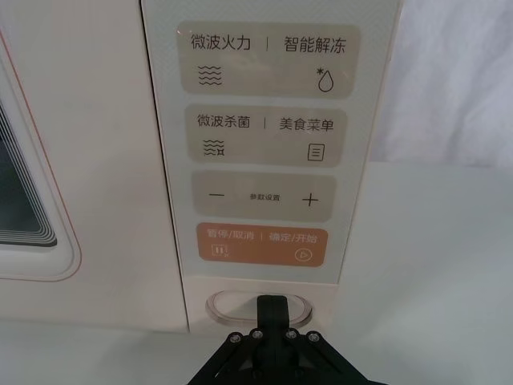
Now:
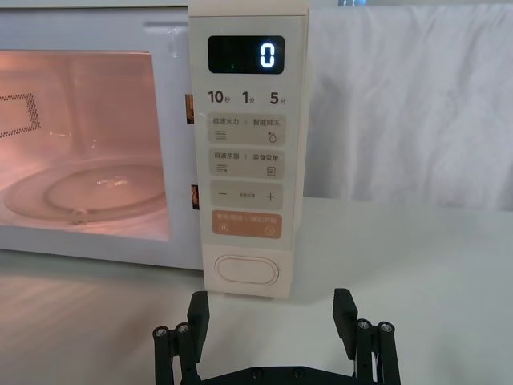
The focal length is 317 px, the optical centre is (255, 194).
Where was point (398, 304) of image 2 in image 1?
[477, 333]
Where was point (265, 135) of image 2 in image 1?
[310, 75]
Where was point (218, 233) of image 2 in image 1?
[210, 259]
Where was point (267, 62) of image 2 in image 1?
out of view
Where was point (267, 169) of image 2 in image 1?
[308, 149]
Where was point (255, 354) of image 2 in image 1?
out of view
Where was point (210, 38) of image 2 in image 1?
out of view
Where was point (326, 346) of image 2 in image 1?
out of view
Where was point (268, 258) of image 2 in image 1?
[296, 294]
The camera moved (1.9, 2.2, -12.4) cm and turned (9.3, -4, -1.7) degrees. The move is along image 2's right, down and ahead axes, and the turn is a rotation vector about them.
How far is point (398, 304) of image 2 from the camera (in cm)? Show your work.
In image 1: (477, 333)
Lens distortion: small
With the camera's turn undone = (477, 333) rotated by (-9.3, 4, 1.7) degrees = (530, 418)
Parallax in x = 530 - 398 = 132 px
Pixels from centre = 530 - 255 = 275 px
Depth = (focal length · move right - pixels from centre · move ahead) / parallax = (317 · 1.9 - 275 · (-12.4)) / 132 = (602.3 - (-3410)) / 132 = 4012.3 / 132 = 30.4 cm
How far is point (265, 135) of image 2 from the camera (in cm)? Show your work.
In image 1: (310, 75)
Lens distortion: small
With the camera's turn undone = (310, 75) rotated by (-9.3, 4, 1.7) degrees = (333, 131)
Parallax in x = 333 - 265 = 68 px
Pixels from centre = 333 - 255 = 78 px
Depth = (focal length · move right - pixels from centre · move ahead) / parallax = (317 · 1.9 - 78 · (-12.4)) / 68 = (602.3 - (-967.2)) / 68 = 1569.5 / 68 = 23.1 cm
